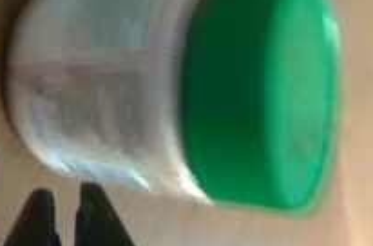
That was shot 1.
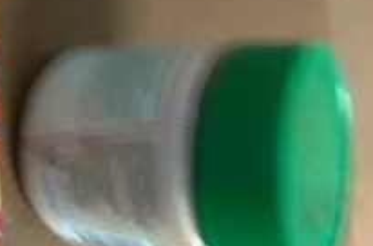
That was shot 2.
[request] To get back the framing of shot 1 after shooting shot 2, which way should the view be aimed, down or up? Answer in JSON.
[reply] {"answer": "down"}
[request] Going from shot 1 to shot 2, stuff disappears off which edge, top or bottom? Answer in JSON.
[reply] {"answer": "bottom"}
